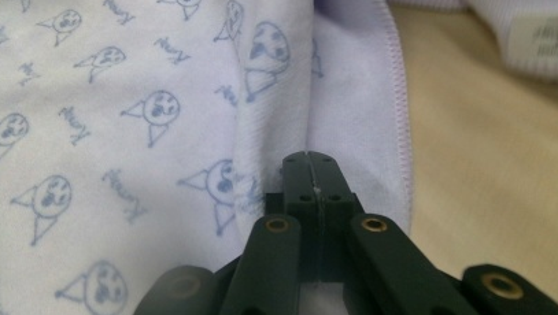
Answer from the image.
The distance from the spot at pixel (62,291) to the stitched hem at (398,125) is 5.0 inches.
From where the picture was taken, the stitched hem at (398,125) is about 4.4 inches away.
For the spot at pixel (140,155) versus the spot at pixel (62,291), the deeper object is the spot at pixel (140,155).
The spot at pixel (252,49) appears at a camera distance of 4.2 inches.
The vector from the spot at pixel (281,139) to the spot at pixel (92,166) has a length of 3.0 inches.
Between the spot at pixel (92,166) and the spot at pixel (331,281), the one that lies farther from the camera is the spot at pixel (92,166).
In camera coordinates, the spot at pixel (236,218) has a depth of 3.9 inches.
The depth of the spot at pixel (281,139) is 4.4 inches.
